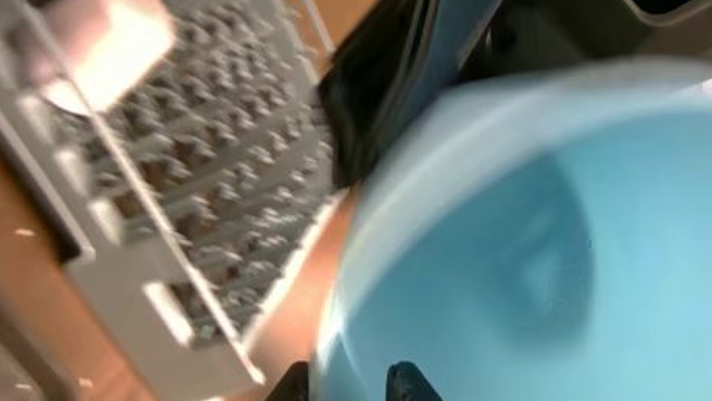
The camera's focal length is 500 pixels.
From the lens, the spot at pixel x=188, y=73 is about 55.0 cm away.
Between the spot at pixel x=160, y=302 and the spot at pixel x=194, y=298, the distance is 2.8 cm.
The distance of the spot at pixel x=75, y=319 from the spot at pixel x=47, y=245 is about 5.9 cm.
As far as I can tell, the spot at pixel x=75, y=319 is 36.8 cm from the camera.
From the viewpoint of this photo, the spot at pixel x=47, y=245 is 36.4 cm away.
Of the spot at pixel x=194, y=298 and the spot at pixel x=267, y=250, the more distant from the viewpoint is the spot at pixel x=267, y=250.
A string stretched from the spot at pixel x=188, y=73 to the spot at pixel x=171, y=335 would measure 30.0 cm.
